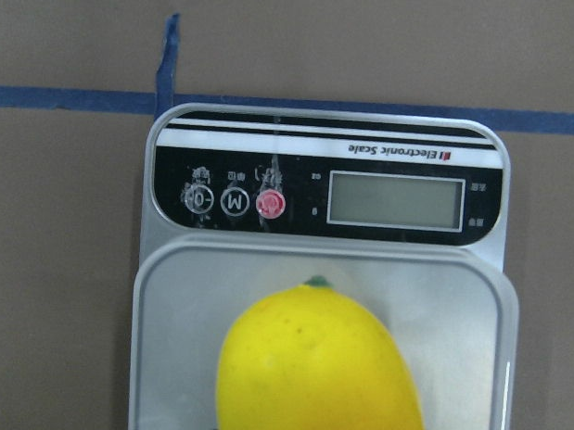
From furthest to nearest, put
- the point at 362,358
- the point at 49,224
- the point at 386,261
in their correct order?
1. the point at 49,224
2. the point at 386,261
3. the point at 362,358

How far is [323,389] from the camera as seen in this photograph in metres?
0.13

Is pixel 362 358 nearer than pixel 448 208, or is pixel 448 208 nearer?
pixel 362 358

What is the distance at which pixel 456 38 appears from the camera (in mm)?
192

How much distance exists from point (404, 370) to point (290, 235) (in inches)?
2.63

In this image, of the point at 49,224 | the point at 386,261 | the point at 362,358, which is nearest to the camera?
the point at 362,358

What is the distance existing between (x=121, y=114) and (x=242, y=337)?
118 mm

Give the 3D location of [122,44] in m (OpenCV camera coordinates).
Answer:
(-0.075, -0.077, 0.196)

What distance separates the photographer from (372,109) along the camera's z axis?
194mm

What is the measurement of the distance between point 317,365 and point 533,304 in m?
0.12

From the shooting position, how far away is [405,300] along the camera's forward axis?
17.7cm

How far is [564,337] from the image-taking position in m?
0.20

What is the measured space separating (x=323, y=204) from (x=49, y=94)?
0.447 ft

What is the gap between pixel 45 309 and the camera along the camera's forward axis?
203mm

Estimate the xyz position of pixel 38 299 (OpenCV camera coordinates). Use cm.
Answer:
(-11.7, 4.0, 20.3)

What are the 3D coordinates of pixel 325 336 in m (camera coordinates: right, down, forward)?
(0.013, 0.039, 0.139)

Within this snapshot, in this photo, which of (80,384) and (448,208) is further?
(80,384)

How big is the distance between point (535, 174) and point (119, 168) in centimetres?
19.0

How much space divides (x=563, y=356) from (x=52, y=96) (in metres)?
0.26

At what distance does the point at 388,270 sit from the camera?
176 millimetres

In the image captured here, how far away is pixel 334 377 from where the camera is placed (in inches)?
5.23

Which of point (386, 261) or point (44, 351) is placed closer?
point (386, 261)

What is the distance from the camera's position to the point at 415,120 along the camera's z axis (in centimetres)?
18.0
